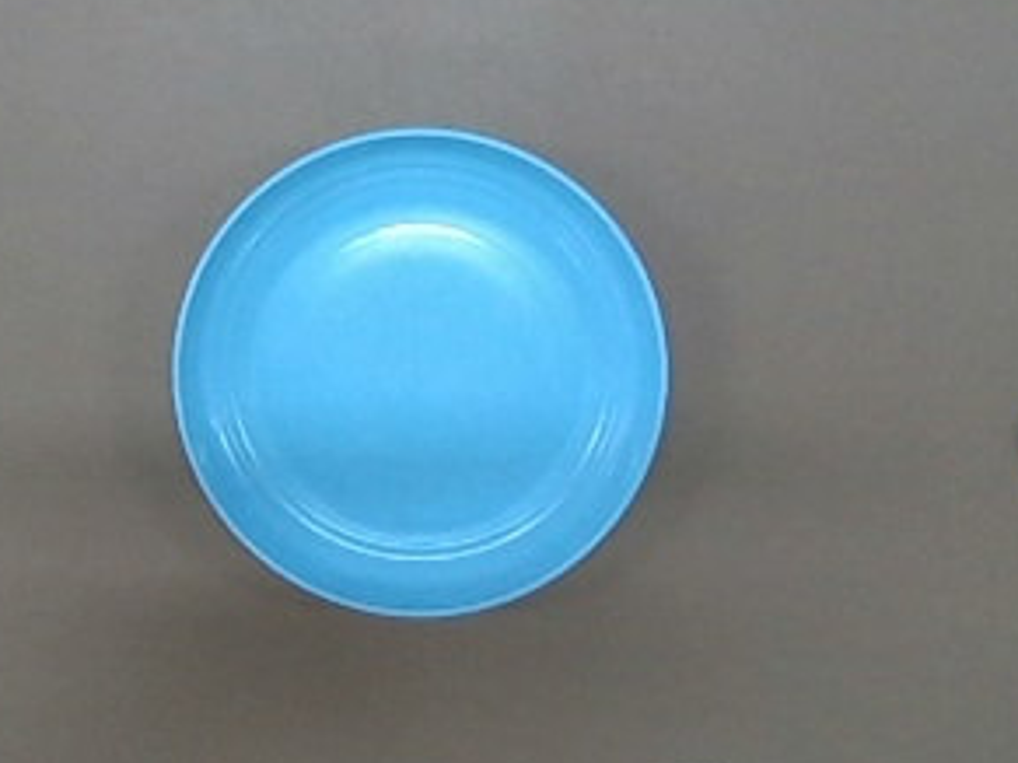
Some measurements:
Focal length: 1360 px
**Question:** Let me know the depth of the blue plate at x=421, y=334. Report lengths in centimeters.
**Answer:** 55.6 cm.

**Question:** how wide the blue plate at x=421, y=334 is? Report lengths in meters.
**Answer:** 0.195 m.

